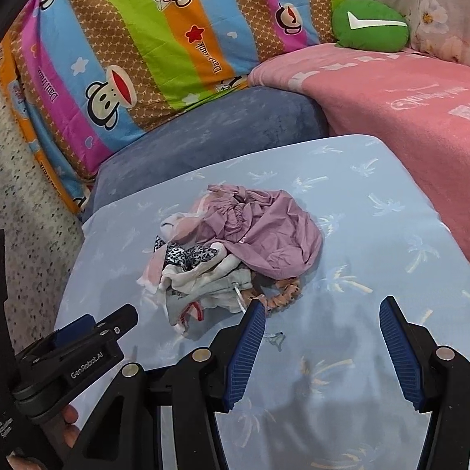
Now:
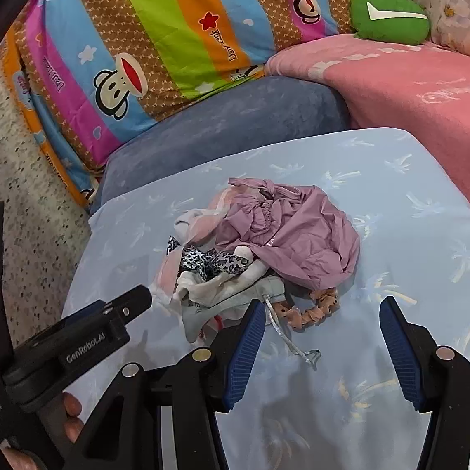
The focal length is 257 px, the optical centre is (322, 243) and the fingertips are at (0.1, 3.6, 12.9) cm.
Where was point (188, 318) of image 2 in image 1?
[171, 305]
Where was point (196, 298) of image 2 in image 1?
[177, 286]
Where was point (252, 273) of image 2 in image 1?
[225, 266]
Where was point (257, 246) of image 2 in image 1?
[230, 243]
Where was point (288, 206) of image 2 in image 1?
[258, 209]
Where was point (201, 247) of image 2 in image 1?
[184, 245]
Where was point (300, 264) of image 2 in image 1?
[266, 257]
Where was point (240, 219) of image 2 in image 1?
[216, 220]
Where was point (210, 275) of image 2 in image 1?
[190, 267]
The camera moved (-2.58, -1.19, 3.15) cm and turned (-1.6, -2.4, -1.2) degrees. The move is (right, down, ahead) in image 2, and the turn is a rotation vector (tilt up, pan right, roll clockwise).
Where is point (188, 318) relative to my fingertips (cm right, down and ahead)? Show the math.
Match in image 1: (171, 305)
Lens distortion: significant, but it mostly cancels in the depth
With the camera's turn undone = (171, 305) rotated by (1.6, 2.4, 1.2) degrees = (185, 293)
Disparity in y = 293 - 318 = -25 px
Pixels from centre = 293 - 243 = 50 px
Depth = (focal length * move down - pixels from centre * move ahead) / disparity = (257 * (-1.19) - 50 * 3.15) / (-25) = (-305.83 - 157.5) / (-25) = -463.33 / (-25) = 18.5 cm
Right of the camera ~ -11.1 cm
Down from the camera ~ 6.3 cm
Offset = (right, down, depth) - fingertips = (-11.1, 6.3, 18.5) - (0.1, 3.6, 12.9) = (-11.2, 2.7, 5.6) cm
Between the fingers? no
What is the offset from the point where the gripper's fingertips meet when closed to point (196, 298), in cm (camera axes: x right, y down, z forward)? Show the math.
Match in image 1: (177, 286)
Lens distortion: significant, but it mostly cancels in the depth
With the camera's turn undone = (177, 286) rotated by (1.6, 2.4, 1.2) degrees = (191, 275)
Disparity in y = 275 - 298 = -23 px
Pixels from centre = 275 - 243 = 32 px
Depth = (focal length * move down - pixels from centre * move ahead) / disparity = (257 * (-1.19) - 32 * 3.15) / (-23) = (-305.83 - 100.8) / (-23) = -406.63 / (-23) = 17.7 cm
Right of the camera ~ -9.7 cm
Down from the camera ~ 4.3 cm
Offset = (right, down, depth) - fingertips = (-9.7, 4.3, 17.7) - (0.1, 3.6, 12.9) = (-9.8, 0.7, 4.8) cm
Between the fingers? no
